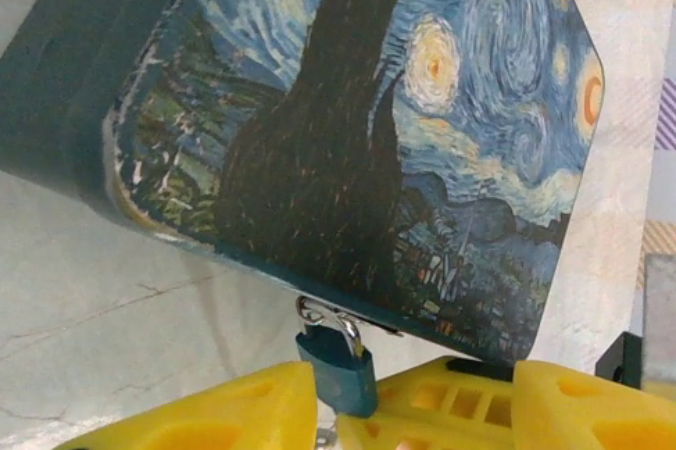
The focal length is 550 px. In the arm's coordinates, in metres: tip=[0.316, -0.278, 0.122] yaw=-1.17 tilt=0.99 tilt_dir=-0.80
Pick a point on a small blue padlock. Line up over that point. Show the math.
Small blue padlock: pixel (329, 342)
Spot straight below the gripper: (112, 281)
Offset right in the picture ≈ 0.040 m
Offset up in the picture ≈ -0.021 m
Picture right, in the arm's axes = (cos(yaw), sin(yaw)) = (cos(-1.17), sin(-1.17)) = (0.390, -0.921)
Picture up, in the arm's axes = (-sin(yaw), cos(yaw)) = (0.921, 0.390)
Move = offset right · picture right + offset up · picture up = 0.040 · (0.390, -0.921) + (-0.021) · (0.921, 0.390) = (-0.004, -0.045) m
New position = tip + move = (0.316, -0.278) + (-0.004, -0.045) = (0.312, -0.323) m
Length of the move = √((-0.004)² + (-0.045)²) = 0.045 m
Lined up before the move (within 0.02 m)? 0.045 ≥ 0.02, so no
